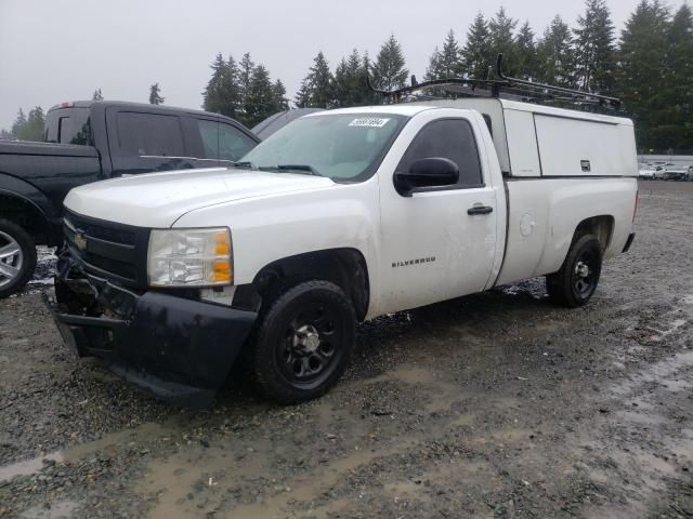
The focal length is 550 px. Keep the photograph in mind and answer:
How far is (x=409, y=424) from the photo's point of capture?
127 inches

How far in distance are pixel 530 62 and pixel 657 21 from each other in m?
14.3

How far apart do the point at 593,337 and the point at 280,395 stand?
308 cm

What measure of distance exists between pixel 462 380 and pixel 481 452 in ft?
3.24

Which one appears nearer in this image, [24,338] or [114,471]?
[114,471]

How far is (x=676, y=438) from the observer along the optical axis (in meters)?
3.19

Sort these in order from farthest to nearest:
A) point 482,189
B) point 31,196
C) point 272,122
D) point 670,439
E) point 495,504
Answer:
point 272,122 → point 31,196 → point 482,189 → point 670,439 → point 495,504

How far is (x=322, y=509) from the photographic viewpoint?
2.43m

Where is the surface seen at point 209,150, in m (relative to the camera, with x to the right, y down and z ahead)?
(-1.61, -1.28, 6.48)

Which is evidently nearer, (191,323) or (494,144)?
(191,323)

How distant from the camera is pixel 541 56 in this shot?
67.5 meters

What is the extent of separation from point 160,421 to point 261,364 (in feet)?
2.19

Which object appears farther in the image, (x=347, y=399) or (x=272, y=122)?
(x=272, y=122)

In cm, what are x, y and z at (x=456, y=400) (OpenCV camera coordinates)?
(71, 91, 356)

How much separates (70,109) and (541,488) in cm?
582

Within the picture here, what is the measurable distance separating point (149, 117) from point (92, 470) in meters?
4.40

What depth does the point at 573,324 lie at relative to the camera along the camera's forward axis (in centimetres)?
529

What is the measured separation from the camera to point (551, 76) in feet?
225

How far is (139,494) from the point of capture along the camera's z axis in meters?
2.49

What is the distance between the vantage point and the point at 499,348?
4.58 m

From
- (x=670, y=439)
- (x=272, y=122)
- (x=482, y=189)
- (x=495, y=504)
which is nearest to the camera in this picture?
(x=495, y=504)

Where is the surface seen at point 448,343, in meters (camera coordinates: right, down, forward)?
(0.87, 0.71, 4.67)

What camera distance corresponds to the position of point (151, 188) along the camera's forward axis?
3264 millimetres
